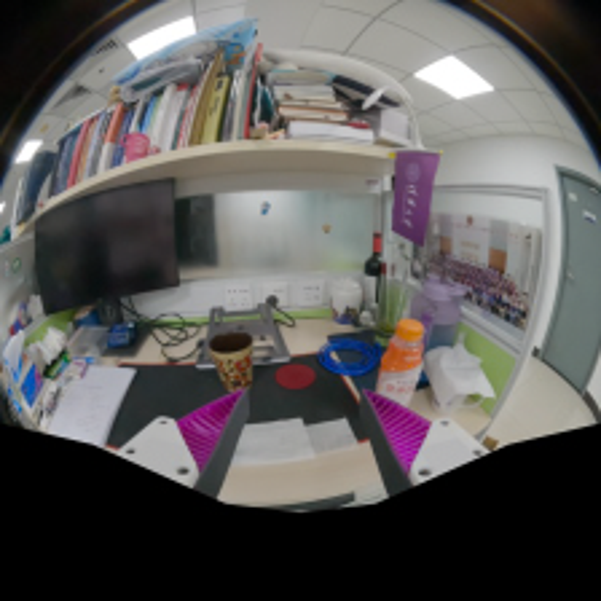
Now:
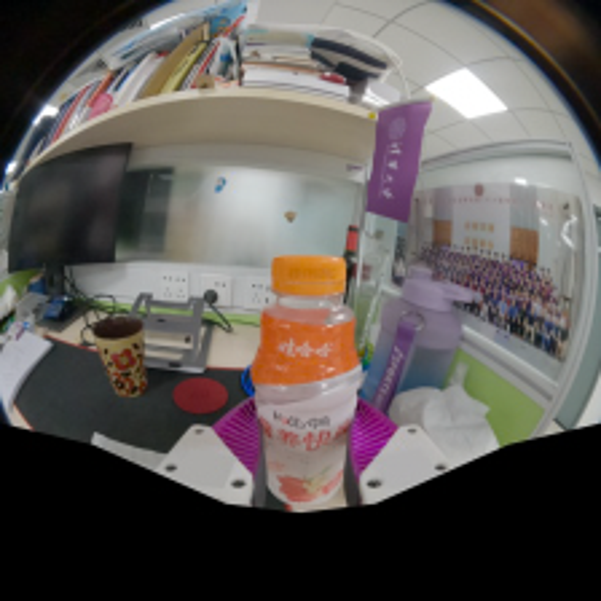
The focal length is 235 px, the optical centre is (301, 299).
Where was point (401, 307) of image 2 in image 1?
[423, 301]
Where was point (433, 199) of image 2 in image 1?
[439, 221]
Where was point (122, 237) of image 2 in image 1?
[179, 262]
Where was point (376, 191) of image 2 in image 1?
[399, 219]
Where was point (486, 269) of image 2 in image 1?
[474, 272]
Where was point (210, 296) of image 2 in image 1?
[272, 300]
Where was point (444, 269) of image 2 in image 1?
[447, 269]
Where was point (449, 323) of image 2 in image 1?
[452, 308]
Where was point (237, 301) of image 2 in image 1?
[293, 301]
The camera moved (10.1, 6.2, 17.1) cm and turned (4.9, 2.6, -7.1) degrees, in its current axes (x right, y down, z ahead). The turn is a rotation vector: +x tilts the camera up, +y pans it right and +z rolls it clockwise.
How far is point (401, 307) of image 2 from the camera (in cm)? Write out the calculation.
Match in image 1: (423, 301)
Lens distortion: too large to triangulate
Estimated depth ≈ 27.3 cm
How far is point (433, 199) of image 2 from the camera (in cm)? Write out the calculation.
Match in image 1: (439, 221)
Lens distortion: too large to triangulate
Estimated depth ≈ 31.6 cm
